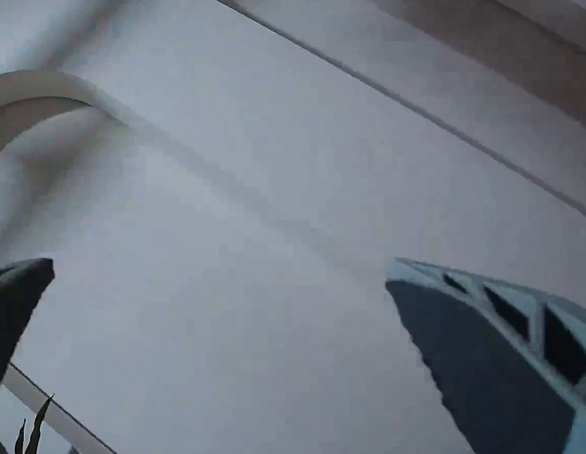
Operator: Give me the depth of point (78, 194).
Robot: 5.0 ft
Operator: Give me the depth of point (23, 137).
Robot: 5.1 ft
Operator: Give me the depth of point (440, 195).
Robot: 4.9 ft
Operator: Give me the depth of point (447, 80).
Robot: 6.0 ft
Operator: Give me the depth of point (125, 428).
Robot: 4.6 ft
